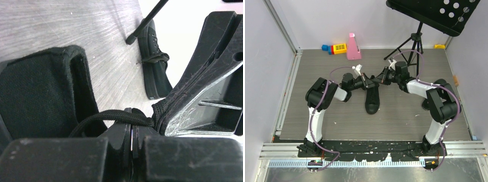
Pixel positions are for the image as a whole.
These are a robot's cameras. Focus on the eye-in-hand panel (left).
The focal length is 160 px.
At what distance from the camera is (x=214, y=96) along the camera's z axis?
0.405 feet

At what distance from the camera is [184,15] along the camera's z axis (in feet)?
1.842

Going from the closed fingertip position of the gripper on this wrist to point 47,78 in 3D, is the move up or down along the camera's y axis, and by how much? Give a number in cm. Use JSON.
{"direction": "up", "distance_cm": 2.6}

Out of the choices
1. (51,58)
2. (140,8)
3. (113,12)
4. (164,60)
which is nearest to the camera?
(51,58)

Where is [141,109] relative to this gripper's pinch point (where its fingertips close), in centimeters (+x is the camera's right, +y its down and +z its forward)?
(3.9, 2.6, 23.5)

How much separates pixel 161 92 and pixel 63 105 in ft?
1.170

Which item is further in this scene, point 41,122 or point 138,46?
point 138,46

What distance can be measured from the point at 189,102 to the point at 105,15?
26.6cm

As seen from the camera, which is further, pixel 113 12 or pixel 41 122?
pixel 113 12

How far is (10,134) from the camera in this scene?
95mm

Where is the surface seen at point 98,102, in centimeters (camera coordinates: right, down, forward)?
(-3.3, 1.7, 23.7)

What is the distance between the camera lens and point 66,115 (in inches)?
3.97

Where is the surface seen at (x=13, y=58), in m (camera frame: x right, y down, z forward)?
(-0.089, -0.027, 0.141)

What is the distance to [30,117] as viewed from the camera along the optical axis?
9.4cm

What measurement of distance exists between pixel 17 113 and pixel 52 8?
146mm

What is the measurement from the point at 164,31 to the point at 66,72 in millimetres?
591

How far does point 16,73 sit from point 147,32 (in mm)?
412

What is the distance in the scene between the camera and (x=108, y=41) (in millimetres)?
300

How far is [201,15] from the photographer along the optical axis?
1.789ft

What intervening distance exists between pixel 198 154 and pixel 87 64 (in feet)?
0.300

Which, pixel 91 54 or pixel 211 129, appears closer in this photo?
pixel 211 129

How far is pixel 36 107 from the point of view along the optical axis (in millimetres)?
94

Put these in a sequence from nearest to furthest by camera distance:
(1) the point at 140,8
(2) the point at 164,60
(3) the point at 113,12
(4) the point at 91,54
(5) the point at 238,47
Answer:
(5) the point at 238,47 → (4) the point at 91,54 → (3) the point at 113,12 → (2) the point at 164,60 → (1) the point at 140,8

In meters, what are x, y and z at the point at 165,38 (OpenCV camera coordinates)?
(0.169, -0.202, 0.617)

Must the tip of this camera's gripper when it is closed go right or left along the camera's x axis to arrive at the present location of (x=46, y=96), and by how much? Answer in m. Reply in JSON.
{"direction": "left", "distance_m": 0.049}

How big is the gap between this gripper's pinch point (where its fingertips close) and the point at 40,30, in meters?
0.122

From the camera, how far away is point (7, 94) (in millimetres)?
93
